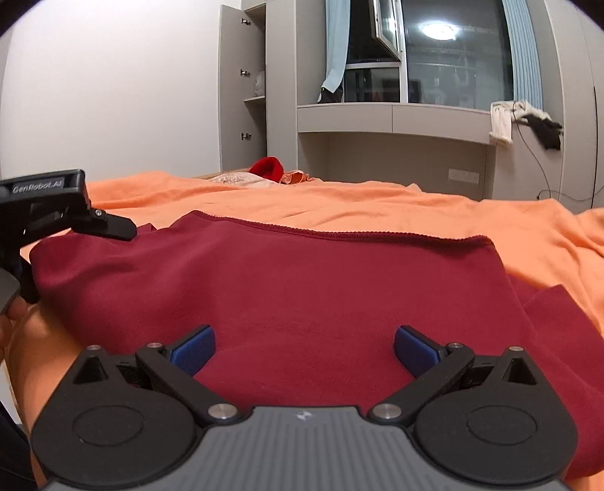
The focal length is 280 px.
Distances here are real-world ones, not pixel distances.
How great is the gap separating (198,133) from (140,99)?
53.0 cm

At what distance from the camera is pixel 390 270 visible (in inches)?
9.13

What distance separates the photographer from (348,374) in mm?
134

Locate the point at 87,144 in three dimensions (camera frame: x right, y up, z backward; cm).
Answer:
(-119.7, 66.1, -108.5)

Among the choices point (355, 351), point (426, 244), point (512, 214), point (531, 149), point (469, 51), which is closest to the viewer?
point (355, 351)

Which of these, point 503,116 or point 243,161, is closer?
point 503,116

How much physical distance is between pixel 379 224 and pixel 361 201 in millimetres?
176

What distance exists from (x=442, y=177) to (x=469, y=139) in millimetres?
586

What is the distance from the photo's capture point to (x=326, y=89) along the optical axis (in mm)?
1727

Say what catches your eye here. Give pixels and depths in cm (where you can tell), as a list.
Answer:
- garment (283,283)
- bed sheet (377,204): 47.8 cm
- grey cupboard (241,94): 192.2 cm

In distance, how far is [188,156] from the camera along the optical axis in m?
1.723

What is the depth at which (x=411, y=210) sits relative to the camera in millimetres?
453

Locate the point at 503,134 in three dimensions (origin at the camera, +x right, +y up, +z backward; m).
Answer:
(1.060, 0.698, -1.113)

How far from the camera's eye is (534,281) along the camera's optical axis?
0.732 ft

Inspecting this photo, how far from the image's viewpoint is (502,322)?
6.43 inches

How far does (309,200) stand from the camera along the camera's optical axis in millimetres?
529

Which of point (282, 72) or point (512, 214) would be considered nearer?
point (512, 214)

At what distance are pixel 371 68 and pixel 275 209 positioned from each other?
7.519 ft
